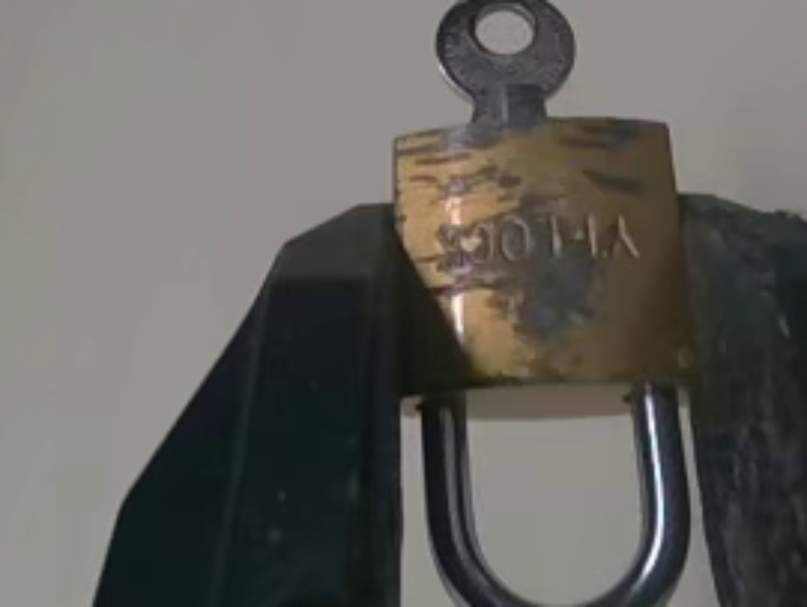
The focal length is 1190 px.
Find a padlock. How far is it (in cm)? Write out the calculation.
Pixel: (542, 231)
Opposite edges: (450, 321), (689, 312)
Apparent span = √((689 − 450)² + (321 − 312)²) = 239 px
True span ≈ 1.8 cm
Depth = focal length × true span / apparent span = 1190 × 1.8 / 239 = 9.0 cm
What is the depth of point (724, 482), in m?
0.08
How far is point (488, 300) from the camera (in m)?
0.09
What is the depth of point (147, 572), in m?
0.06
